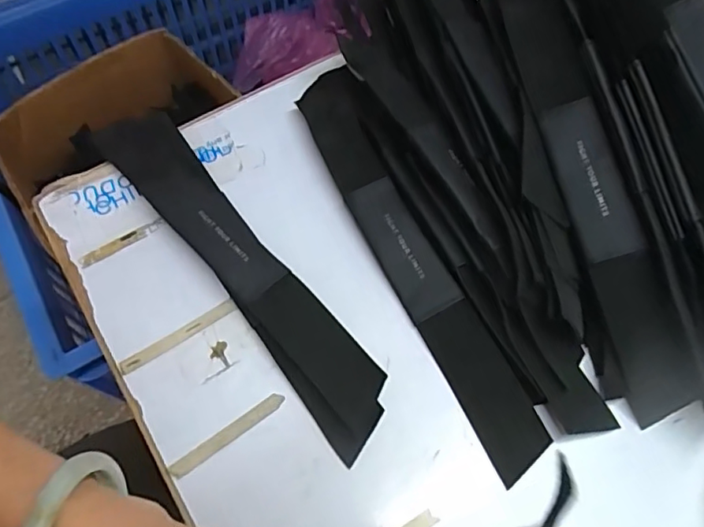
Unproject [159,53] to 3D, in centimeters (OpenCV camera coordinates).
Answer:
(-30.3, -33.1, 85.2)

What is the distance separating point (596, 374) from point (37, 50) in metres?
1.020

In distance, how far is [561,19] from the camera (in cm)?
36.8

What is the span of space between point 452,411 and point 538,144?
0.181 meters

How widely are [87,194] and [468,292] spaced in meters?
0.287

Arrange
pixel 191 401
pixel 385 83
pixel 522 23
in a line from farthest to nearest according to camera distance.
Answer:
pixel 385 83
pixel 522 23
pixel 191 401

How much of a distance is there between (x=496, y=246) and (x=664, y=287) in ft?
0.339

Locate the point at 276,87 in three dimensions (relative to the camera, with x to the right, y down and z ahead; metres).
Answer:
(-0.064, -0.149, 0.457)

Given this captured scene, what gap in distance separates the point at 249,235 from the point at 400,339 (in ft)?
0.410

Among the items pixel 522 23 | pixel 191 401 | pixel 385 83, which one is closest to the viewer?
pixel 191 401

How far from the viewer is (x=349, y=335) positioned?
1.182ft

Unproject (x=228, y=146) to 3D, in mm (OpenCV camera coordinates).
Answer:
(-99, -93, 434)

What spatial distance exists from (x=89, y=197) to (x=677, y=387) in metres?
0.421

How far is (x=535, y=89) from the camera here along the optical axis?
369mm

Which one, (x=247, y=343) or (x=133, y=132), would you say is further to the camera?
(x=133, y=132)

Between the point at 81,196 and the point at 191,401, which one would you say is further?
the point at 81,196

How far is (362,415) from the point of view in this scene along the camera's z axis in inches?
13.59

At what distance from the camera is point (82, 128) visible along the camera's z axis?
0.840m

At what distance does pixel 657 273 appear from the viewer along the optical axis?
338 mm

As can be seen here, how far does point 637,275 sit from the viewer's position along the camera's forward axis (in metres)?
0.342

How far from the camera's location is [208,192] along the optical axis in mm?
398

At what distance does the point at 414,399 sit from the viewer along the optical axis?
34.9 cm

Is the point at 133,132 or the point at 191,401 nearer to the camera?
the point at 191,401
